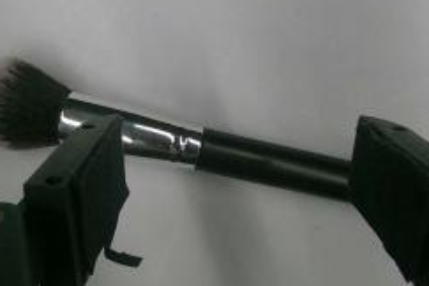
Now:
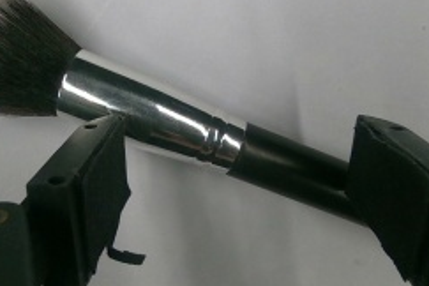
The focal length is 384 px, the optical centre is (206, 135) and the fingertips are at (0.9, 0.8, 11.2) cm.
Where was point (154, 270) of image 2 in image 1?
[148, 275]
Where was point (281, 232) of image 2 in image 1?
[255, 220]
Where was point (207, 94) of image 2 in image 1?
[172, 111]
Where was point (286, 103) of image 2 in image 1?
[235, 110]
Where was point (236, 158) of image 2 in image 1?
[199, 154]
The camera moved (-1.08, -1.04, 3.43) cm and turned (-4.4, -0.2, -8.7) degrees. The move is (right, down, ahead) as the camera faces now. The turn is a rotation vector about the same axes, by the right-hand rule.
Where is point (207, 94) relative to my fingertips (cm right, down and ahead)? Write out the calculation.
In image 1: (172, 111)
Lens distortion: small
Corrected for the turn = (172, 111) rotated by (4.4, 0.2, 8.7) degrees = (179, 76)
Parallax in x = 179 − 207 = -28 px
Pixels from centre = 179 − 206 = -27 px
Depth = (focal length × move right − pixels from centre × move ahead) ÷ parallax = (384 × (-1.08) − (-27) × 3.43) ÷ (-28) = (-414.72 − (-92.61)) ÷ (-28) = -322.11 ÷ (-28) = 11.5 cm
Right of the camera = (x − centre x) × depth ÷ focal length = (207 − 206) × 11.5 ÷ 384 = 0.0 cm
Down from the camera = (y − centre y) × depth ÷ focal length = (94 − 135) × 11.5 ÷ 384 = -1.2 cm
Offset = (right, down, depth) − fingertips = (0.0, -1.2, 11.5) − (0.9, 0.8, 11.2) = (-0.9, -2.0, 0.3) cm
Would closing now pinch that exact spot? no
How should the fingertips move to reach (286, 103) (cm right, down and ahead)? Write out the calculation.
In image 1: (235, 110)
Lens distortion: small
Corrected for the turn = (235, 110) rotated by (4.4, 0.2, 8.7) degrees = (242, 85)
Parallax in x = 242 − 286 = -44 px
Pixels from centre = 242 − 206 = 36 px
Depth = (focal length × move right − pixels from centre × move ahead) ÷ parallax = (384 × (-1.08) − 36 × 3.43) ÷ (-44) = (-414.72 − 123.48) ÷ (-44) = -538.2 ÷ (-44) = 12.2 cm
Right of the camera = (x − centre x) × depth ÷ focal length = (286 − 206) × 12.2 ÷ 384 = 2.5 cm
Down from the camera = (y − centre y) × depth ÷ focal length = (103 − 135) × 12.2 ÷ 384 = -1.0 cm
Offset = (right, down, depth) − fingertips = (2.5, -1.0, 12.2) − (0.9, 0.8, 11.2) = (1.6, -1.8, 1.0) cm
Would closing now pinch that exact spot? maybe
